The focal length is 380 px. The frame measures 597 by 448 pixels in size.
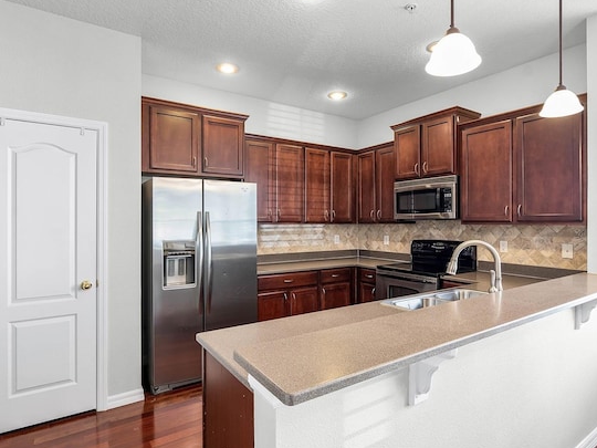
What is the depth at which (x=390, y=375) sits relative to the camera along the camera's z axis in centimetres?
128

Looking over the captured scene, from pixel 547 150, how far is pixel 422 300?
1740 mm

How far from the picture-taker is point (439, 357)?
4.05ft

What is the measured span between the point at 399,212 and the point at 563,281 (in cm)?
212

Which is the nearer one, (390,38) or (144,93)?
(390,38)

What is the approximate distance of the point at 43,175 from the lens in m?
2.66

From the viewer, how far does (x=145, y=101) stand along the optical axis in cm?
330

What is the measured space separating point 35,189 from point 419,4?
2845mm

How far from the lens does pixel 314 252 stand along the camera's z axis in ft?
16.1

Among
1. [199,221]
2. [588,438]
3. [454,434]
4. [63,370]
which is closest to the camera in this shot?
[454,434]

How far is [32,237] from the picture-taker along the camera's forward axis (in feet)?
8.64

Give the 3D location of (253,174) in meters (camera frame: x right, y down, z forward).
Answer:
(-0.49, -0.54, 4.18)

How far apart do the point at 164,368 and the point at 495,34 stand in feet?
12.2

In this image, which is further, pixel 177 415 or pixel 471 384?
pixel 177 415

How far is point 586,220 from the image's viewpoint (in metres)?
2.71

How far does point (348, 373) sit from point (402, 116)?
170 inches

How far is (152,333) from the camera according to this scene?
10.3 feet

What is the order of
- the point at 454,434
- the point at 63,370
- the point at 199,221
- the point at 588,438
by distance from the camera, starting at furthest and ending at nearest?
the point at 199,221 > the point at 63,370 > the point at 588,438 > the point at 454,434

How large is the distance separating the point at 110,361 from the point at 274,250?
2.18 metres

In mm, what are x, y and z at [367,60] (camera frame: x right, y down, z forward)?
(612, -1445, 3337)

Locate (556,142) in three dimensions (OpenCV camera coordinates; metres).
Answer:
(1.99, -0.63, 2.87)

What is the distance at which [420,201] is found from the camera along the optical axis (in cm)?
384
